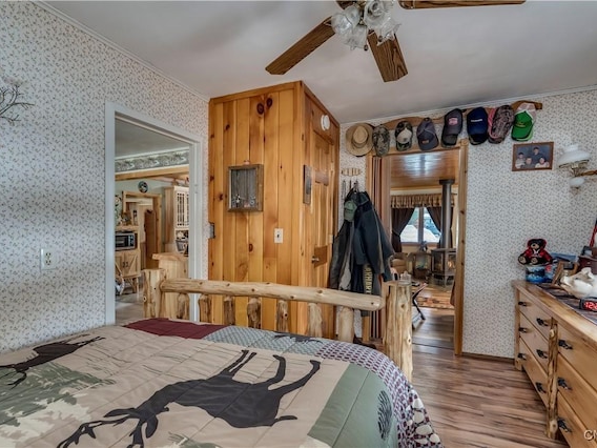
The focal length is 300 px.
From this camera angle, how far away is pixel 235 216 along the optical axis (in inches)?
102

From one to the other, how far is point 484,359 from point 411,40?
2862 millimetres

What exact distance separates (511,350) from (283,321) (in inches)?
97.1

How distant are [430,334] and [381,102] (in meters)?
2.71

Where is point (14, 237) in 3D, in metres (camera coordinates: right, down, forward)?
(-1.36, 0.06, 1.37)

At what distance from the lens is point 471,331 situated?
2.95m

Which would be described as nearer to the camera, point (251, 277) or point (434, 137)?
point (251, 277)

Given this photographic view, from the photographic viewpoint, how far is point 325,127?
9.38 ft

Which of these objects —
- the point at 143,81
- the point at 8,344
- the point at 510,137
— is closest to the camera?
the point at 8,344

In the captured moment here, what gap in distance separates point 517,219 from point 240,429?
3.04 m

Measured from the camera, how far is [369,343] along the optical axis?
323cm

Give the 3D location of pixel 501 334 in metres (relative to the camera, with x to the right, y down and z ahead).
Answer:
(1.92, 1.05, 2.86)

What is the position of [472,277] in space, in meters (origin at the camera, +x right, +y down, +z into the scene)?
(1.70, 0.52, 2.95)

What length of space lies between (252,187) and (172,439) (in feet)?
6.38

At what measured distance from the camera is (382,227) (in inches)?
119

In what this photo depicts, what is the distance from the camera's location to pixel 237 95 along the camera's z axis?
8.35 ft

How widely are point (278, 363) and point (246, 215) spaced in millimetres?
1586

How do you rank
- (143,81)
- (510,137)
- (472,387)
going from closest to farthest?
(143,81), (472,387), (510,137)

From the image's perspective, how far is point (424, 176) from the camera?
6.63 m

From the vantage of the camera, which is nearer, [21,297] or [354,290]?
[21,297]

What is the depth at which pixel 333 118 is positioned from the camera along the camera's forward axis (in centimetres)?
317

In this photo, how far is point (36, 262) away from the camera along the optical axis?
1.45 meters

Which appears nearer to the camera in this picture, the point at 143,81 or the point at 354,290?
the point at 143,81
